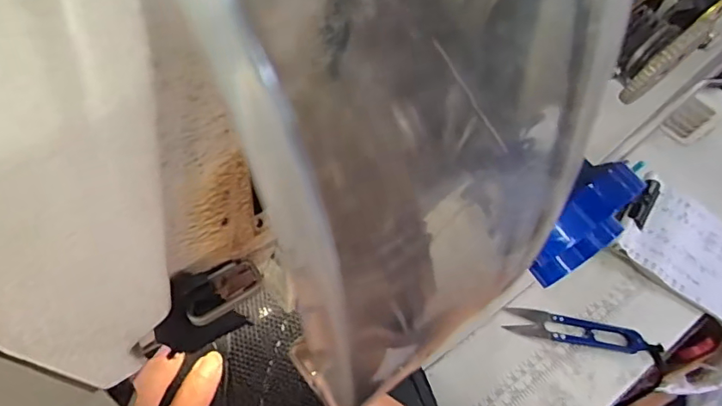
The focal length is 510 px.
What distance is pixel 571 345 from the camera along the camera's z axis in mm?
456

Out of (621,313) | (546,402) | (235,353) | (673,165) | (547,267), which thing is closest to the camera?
(547,267)

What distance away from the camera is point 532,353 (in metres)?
0.453

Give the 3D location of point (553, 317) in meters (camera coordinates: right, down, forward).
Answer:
(0.176, 0.105, 0.471)

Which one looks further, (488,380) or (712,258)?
(712,258)

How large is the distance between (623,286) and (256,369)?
390mm

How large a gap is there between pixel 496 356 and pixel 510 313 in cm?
4.4

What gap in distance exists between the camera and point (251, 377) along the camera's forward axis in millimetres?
248

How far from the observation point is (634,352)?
0.453 metres

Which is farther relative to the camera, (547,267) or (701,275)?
(701,275)

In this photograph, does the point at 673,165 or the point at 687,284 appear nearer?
the point at 687,284

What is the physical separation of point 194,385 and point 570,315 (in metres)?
0.364

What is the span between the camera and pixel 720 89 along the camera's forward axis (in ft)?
2.248

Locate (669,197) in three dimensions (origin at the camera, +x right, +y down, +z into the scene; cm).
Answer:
(32.0, -0.6, 53.4)

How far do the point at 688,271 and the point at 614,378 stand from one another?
0.142 meters

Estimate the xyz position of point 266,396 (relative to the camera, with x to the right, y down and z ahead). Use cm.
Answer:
(-4.6, 9.3, 24.8)

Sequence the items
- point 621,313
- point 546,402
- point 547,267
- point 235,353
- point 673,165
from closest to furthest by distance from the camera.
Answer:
point 547,267 → point 235,353 → point 546,402 → point 621,313 → point 673,165

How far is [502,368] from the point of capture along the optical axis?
0.445 metres

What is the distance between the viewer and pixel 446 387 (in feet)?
1.434

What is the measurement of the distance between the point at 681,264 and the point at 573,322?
13.3 centimetres

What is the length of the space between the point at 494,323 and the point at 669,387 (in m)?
0.175

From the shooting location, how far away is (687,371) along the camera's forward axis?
490 mm

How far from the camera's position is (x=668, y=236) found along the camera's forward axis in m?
0.517
